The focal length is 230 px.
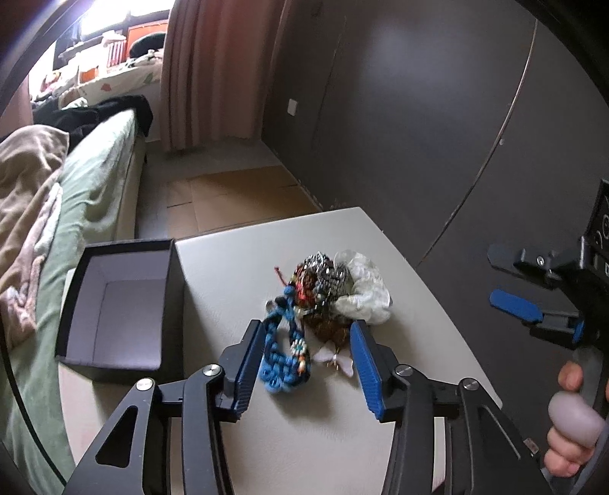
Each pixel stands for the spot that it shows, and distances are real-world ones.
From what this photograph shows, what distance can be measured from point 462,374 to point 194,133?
1.61 metres

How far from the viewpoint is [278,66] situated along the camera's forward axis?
1044mm

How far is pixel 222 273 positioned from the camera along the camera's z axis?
0.24 metres

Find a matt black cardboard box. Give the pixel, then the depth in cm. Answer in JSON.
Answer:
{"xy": [114, 300], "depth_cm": 18.1}

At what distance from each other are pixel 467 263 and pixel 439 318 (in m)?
0.39

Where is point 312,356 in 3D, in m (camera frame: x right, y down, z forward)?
(0.006, 0.081, 0.195)

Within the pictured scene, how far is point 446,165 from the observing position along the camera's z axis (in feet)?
1.64

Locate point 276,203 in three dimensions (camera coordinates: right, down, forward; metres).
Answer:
(-0.135, -0.285, 1.059)

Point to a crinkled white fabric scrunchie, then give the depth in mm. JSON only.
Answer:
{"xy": [364, 291], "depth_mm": 218}

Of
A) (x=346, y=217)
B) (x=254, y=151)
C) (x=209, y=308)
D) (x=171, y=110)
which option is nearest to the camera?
(x=209, y=308)

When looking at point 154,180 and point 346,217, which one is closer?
point 346,217

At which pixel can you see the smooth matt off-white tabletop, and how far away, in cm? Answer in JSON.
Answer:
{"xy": [312, 430], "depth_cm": 15.5}

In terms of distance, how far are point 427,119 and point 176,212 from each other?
1012 millimetres

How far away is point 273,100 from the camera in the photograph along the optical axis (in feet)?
3.96

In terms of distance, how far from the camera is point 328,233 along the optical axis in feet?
1.01

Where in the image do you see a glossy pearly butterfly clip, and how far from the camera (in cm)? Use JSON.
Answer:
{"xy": [335, 360], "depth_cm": 19.7}

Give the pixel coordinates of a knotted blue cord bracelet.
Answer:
(283, 365)

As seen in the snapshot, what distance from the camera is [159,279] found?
20.9 centimetres

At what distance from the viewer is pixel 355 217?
33.7 cm

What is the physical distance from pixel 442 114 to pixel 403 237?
40.4 cm

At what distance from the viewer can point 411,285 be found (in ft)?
0.90

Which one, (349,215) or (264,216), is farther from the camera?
(264,216)
